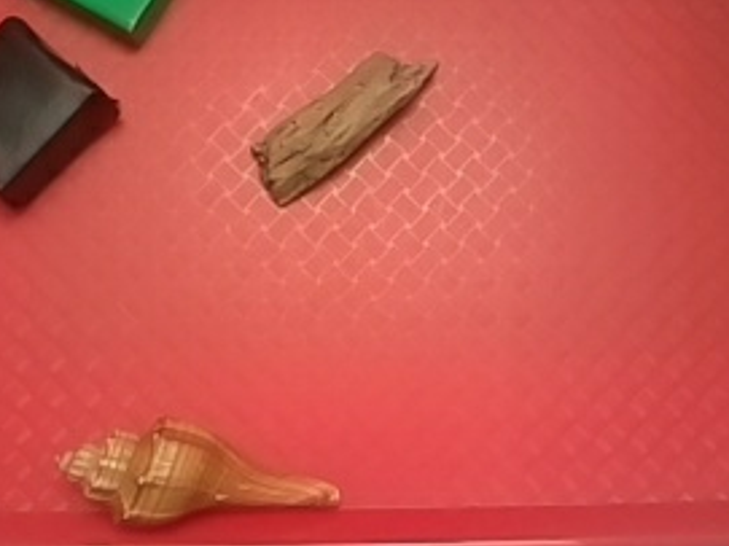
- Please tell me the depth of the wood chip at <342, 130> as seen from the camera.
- around 30.3 centimetres
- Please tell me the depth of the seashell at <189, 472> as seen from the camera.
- around 26.9 centimetres
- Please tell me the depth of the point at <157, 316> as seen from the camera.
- around 29.8 centimetres
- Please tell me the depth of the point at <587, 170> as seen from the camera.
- around 31.6 centimetres
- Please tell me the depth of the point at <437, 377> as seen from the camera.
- around 30.1 centimetres
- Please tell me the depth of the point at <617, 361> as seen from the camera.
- around 30.8 centimetres
